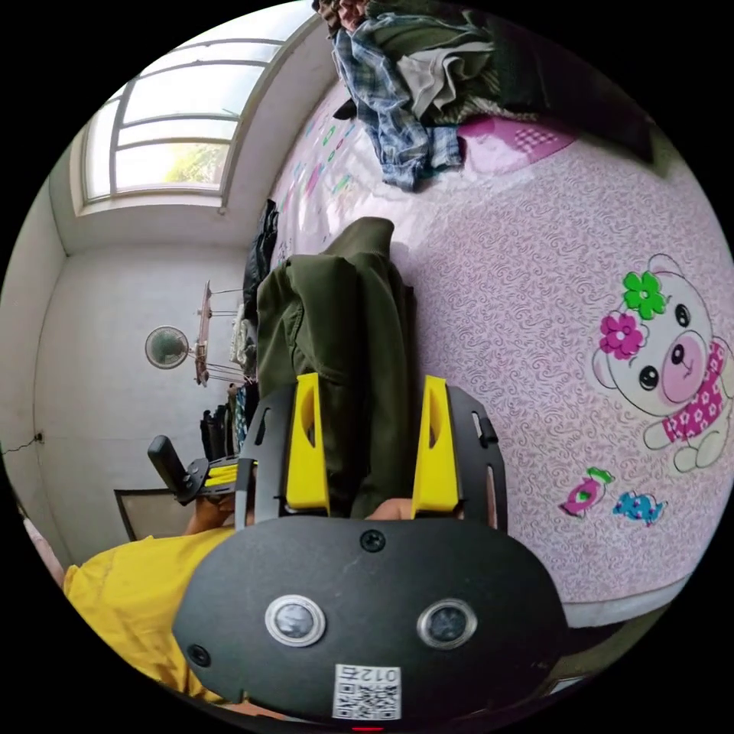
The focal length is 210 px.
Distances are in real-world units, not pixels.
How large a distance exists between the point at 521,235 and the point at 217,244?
2.79 metres

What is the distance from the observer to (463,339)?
0.568 feet

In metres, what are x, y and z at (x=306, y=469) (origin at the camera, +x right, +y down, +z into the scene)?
(-0.021, 0.033, 0.068)

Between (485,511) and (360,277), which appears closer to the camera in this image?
(485,511)

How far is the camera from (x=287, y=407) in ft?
0.30

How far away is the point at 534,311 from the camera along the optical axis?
125 mm

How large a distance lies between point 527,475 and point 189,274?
266.3 cm

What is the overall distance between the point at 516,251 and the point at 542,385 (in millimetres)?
106

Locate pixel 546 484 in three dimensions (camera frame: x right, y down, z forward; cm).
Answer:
(12.8, 7.9, 11.0)

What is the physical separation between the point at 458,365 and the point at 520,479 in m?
0.11

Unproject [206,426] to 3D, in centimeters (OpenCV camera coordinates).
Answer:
(-105.5, 33.4, 112.4)

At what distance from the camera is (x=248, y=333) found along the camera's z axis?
1118 millimetres

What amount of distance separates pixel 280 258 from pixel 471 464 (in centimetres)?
92.8

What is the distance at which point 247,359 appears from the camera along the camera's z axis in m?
1.15

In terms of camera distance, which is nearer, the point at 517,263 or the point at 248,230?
the point at 517,263

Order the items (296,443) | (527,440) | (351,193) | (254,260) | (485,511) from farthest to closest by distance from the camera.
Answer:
(254,260) → (351,193) → (527,440) → (296,443) → (485,511)

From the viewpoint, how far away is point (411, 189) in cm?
20.3

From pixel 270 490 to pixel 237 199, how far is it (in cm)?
241.1

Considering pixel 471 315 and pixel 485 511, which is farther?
pixel 471 315

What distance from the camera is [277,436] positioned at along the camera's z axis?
3.05 inches

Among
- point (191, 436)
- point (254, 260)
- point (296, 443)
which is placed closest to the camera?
point (296, 443)

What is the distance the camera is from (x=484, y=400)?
15.7cm

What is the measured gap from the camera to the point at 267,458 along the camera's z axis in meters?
0.07
